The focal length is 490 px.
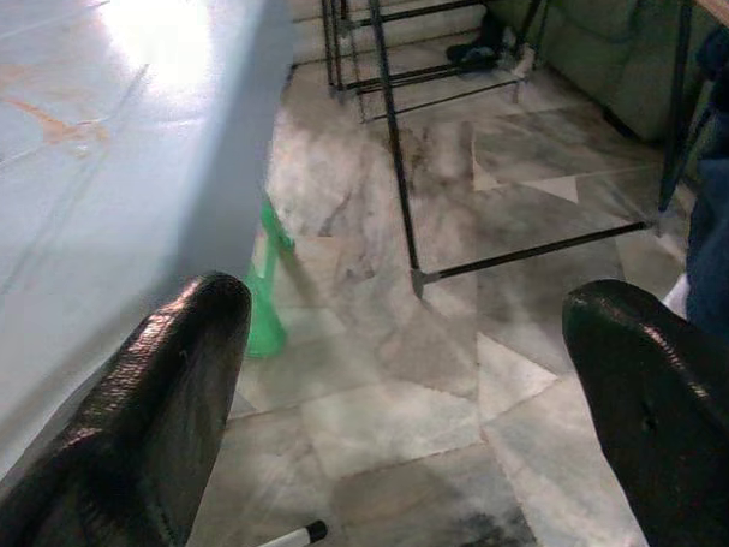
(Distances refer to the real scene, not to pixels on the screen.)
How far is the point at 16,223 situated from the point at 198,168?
0.058 m

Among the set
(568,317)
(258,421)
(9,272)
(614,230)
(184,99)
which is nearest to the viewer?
(568,317)

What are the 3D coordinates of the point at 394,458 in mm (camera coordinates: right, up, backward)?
(50, -306, -803)

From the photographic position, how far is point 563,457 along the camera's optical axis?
0.779 metres

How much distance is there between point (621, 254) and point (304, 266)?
27.20 inches

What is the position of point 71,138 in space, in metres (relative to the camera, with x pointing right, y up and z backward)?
(-0.108, 0.049, -0.180)

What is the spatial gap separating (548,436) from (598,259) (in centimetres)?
42.8

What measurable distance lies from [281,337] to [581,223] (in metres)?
0.719

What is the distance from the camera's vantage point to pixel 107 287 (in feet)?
0.415

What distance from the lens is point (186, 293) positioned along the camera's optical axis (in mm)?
85

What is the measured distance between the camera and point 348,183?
126.1cm

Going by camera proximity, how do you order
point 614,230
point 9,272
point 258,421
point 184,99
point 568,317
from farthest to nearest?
1. point 614,230
2. point 258,421
3. point 184,99
4. point 9,272
5. point 568,317

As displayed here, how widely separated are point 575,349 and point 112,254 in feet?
0.395

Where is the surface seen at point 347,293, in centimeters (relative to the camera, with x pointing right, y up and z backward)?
(-3.5, -4.3, -102.6)

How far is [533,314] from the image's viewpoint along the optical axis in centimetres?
95.4

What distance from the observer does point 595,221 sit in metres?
1.104

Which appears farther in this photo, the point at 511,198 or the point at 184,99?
the point at 511,198

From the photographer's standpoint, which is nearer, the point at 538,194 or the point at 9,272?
the point at 9,272

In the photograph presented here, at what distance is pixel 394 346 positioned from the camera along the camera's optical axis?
0.935 m

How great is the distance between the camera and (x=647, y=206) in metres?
1.123

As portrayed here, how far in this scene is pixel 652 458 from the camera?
7.1 cm

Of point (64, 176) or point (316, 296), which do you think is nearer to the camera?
point (64, 176)

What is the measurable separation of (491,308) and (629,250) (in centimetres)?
34.8
